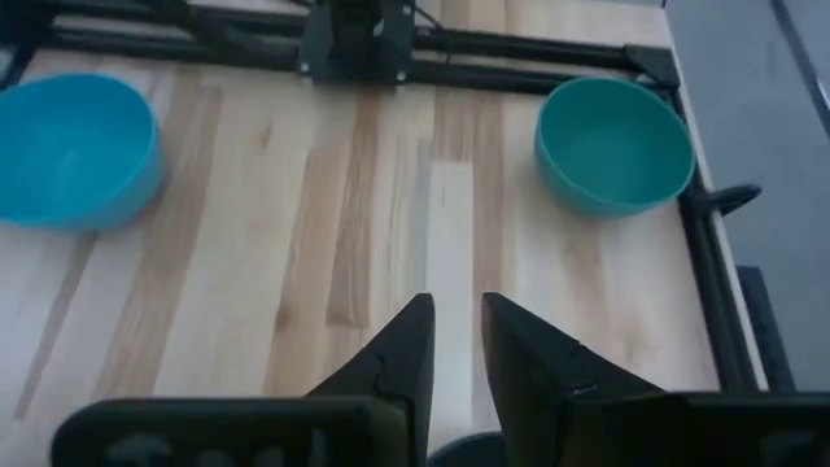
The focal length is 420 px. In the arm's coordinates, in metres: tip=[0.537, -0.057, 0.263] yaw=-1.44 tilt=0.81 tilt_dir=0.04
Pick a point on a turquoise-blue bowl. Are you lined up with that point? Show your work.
Turquoise-blue bowl: pixel (82, 161)
Going straight down, the gripper lands at: (397, 398)
Error right in the image ≈ -0.305 m
Error up in the image ≈ 0.204 m
Image right, in the arm's axes = (cos(yaw), sin(yaw)) = (cos(-1.44), sin(-1.44)) = (0.130, -0.991)
Image up, in the arm's axes = (-sin(yaw), cos(yaw)) = (0.991, 0.130)
Move = error right × image right + error up × image up = -0.305 × (0.130, -0.991) + 0.204 × (0.991, 0.130) = (0.163, 0.329) m
New position = tip + move = (0.537, -0.057) + (0.163, 0.329) = (0.700, 0.272) m
Distance to move = √(0.163² + 0.329²) = 0.367 m
Lined up (within 0.02 m)? 0.367 ≥ 0.02, so no
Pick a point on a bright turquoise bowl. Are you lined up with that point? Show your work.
Bright turquoise bowl: pixel (615, 153)
Going straight down, the gripper lands at: (397, 398)
Error right in the image ≈ 0.226 m
Error up in the image ≈ 0.246 m
Image right, in the arm's axes = (cos(yaw), sin(yaw)) = (cos(-1.44), sin(-1.44)) = (0.130, -0.991)
Image up, in the arm's axes = (-sin(yaw), cos(yaw)) = (0.991, 0.130)
Move = error right × image right + error up × image up = 0.226 × (0.130, -0.991) + 0.246 × (0.991, 0.130) = (0.273, -0.192) m
New position = tip + move = (0.537, -0.057) + (0.273, -0.192) = (0.810, -0.249) m
Distance to move = √(0.273² + (-0.192)²) = 0.334 m
Lined up (within 0.02 m)? 0.334 ≥ 0.02, so no
